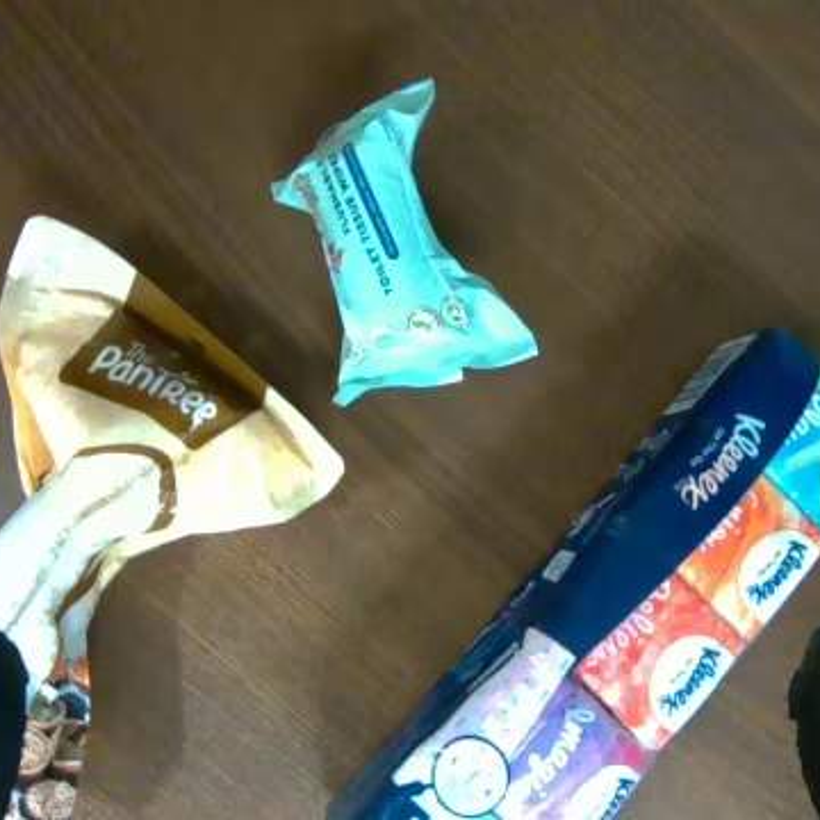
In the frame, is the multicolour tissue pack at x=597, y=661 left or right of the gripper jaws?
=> Right
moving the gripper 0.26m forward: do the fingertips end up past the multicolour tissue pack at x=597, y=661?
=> Yes
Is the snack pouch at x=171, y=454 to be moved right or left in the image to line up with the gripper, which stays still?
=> Right
